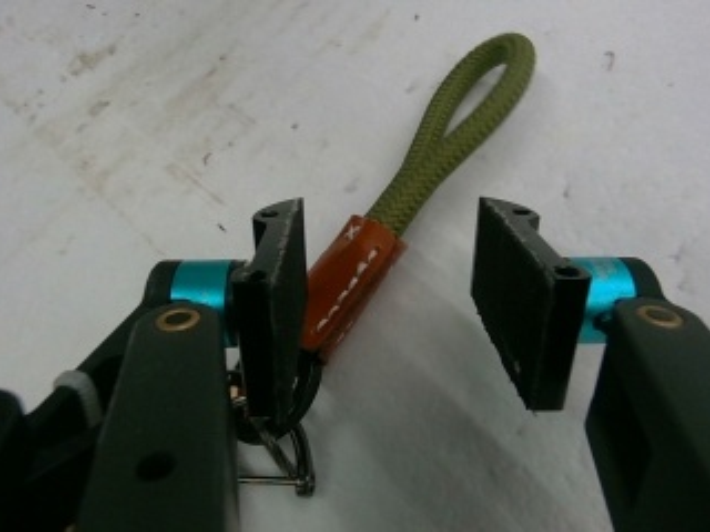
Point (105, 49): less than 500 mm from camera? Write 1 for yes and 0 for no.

1

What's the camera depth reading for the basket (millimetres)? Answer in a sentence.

I don't see the basket anywhere in the frame.

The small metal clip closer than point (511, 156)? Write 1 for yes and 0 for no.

1

